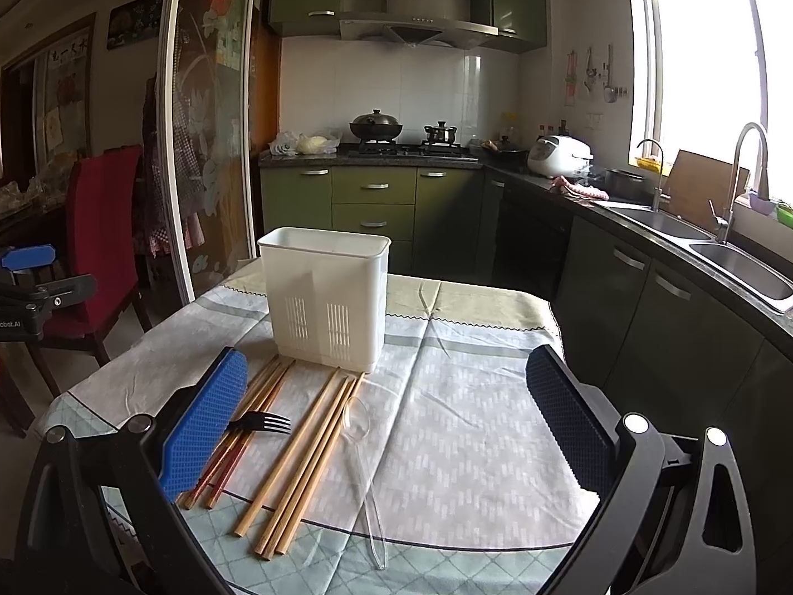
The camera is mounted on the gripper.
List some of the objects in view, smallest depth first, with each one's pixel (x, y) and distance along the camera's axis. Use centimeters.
wooden chopstick: [266, 536]; 19.4 cm
wooden chopstick: [288, 535]; 19.9 cm
wooden chopstick: [248, 517]; 20.7 cm
wooden chopstick: [189, 500]; 20.9 cm
wooden chopstick: [230, 463]; 25.8 cm
black fork: [253, 420]; 29.8 cm
clear plastic spoon: [356, 415]; 33.8 cm
white plastic container: [326, 290]; 36.2 cm
red chair: [99, 201]; 81.8 cm
white rice cooker: [551, 156]; 143.3 cm
black wok: [376, 126]; 187.8 cm

